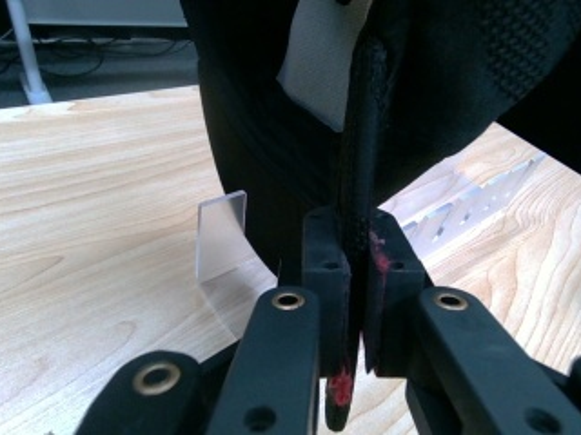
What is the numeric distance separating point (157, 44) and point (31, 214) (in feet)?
6.440

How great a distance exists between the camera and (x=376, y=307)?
80 mm

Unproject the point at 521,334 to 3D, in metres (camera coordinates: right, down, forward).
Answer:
(0.162, 0.082, 0.267)

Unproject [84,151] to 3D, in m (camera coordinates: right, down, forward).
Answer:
(-0.162, -0.052, 0.317)

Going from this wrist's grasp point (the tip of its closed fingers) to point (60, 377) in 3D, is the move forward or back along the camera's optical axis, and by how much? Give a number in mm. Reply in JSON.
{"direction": "forward", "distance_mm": 82}

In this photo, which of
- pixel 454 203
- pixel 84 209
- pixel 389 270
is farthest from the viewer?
pixel 84 209

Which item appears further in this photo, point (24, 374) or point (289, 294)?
point (24, 374)

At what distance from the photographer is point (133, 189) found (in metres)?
0.297

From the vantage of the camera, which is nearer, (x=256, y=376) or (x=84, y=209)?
(x=256, y=376)

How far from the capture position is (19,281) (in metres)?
0.227

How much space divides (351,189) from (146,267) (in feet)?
0.653

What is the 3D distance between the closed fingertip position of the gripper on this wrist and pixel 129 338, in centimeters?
15.5

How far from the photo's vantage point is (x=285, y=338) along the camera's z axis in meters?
0.062

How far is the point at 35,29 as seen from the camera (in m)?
1.670

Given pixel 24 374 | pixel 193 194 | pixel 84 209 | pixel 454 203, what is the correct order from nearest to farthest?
pixel 24 374, pixel 454 203, pixel 84 209, pixel 193 194

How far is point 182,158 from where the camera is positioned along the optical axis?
0.335 m

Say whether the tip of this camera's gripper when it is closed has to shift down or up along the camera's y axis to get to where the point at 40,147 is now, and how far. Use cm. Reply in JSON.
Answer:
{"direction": "up", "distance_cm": 6.1}

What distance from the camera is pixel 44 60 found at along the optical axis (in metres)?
1.648

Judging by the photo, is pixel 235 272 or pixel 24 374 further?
pixel 235 272

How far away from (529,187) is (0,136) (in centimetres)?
49.4

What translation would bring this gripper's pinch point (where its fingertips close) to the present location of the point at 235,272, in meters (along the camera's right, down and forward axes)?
(-0.050, 0.028, 0.144)

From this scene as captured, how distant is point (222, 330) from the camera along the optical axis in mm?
229

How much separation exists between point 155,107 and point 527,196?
0.387m

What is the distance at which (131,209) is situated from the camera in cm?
28.3

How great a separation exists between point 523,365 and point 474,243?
0.300 m

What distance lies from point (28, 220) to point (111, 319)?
9.6 cm

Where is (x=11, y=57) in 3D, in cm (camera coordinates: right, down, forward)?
(-110.1, -63.6, 159.8)
